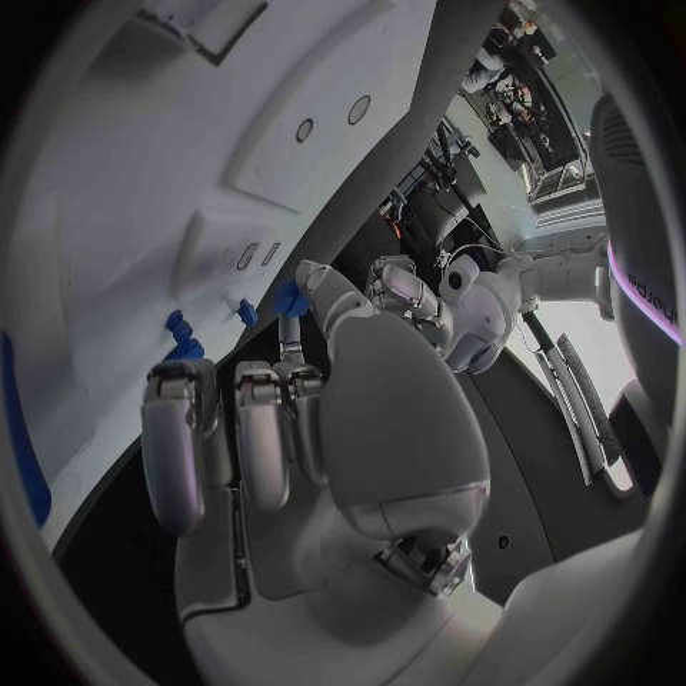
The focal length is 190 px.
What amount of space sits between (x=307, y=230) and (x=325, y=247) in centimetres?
18.4

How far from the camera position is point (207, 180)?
64mm

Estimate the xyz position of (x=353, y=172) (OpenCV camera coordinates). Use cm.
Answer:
(2.0, -18.0, 21.5)

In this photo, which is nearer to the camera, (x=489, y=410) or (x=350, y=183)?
(x=350, y=183)

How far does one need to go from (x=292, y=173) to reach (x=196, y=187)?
0.065 meters

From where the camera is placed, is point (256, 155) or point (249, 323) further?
point (249, 323)

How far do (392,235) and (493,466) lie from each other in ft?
5.393

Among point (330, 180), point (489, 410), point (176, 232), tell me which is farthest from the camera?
point (489, 410)

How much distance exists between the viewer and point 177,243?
71 millimetres

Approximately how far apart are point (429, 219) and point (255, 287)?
1.504 metres

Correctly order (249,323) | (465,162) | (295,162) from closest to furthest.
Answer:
(295,162) < (249,323) < (465,162)

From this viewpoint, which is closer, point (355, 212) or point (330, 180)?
point (330, 180)

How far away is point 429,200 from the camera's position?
122.7 cm

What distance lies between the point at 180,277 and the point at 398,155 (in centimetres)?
38.9

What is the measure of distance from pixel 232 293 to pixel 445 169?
0.841m

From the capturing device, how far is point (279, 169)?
91mm

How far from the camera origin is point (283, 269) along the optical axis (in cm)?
28.1

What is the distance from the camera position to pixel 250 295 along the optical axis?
0.723ft

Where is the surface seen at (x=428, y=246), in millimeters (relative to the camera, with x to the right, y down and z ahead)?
(1135, -967, 2158)

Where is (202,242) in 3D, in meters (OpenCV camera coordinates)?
(-0.072, -0.042, 0.081)

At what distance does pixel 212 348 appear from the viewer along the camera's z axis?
0.699ft

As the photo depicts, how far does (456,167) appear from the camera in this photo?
3.406 feet

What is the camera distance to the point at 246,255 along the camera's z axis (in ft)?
0.434
